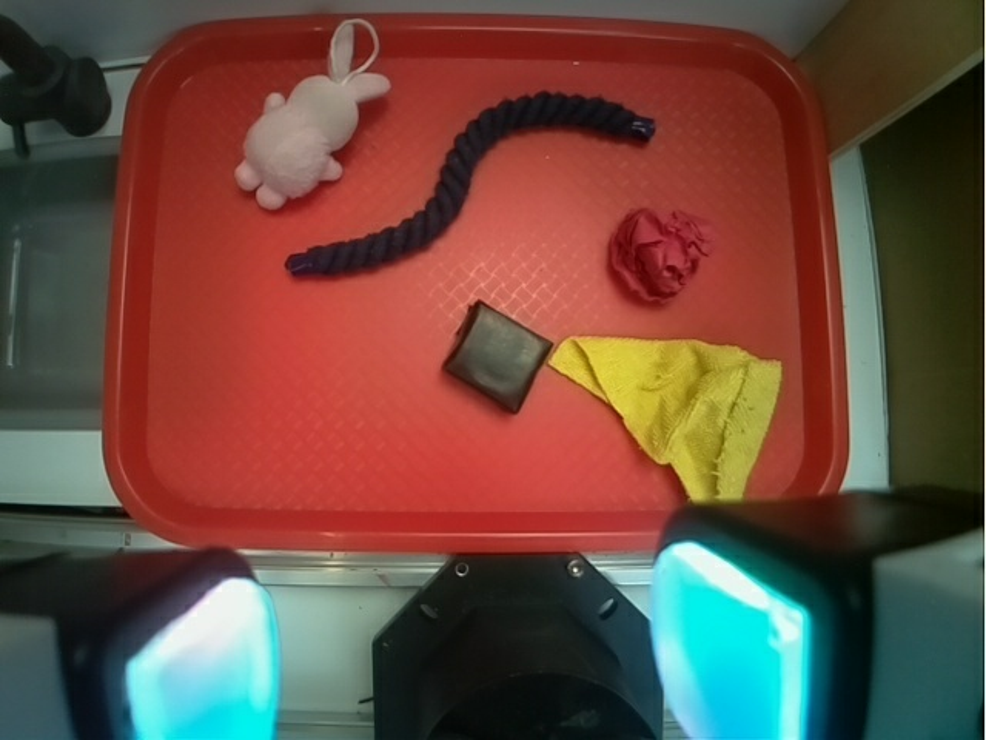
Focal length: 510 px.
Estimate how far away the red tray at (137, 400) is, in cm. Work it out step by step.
Actual size ~ 39.6 cm
Edges: (111, 283), (838, 283)
Apparent size = 838 - 111 = 727 px
Depth = focal length * actual size / apparent size = 510 * 39.6 / 727 = 27.8 cm
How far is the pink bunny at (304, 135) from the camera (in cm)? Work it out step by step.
Actual size ~ 9.0 cm
Edges: (250, 190), (368, 72)
Apparent size = sqrt((368 - 250)**2 + (190 - 72)**2) = 167 px
Depth = focal length * actual size / apparent size = 510 * 9.0 / 167 = 27.5 cm
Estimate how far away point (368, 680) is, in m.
0.26
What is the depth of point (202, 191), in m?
0.27
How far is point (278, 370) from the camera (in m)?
0.27
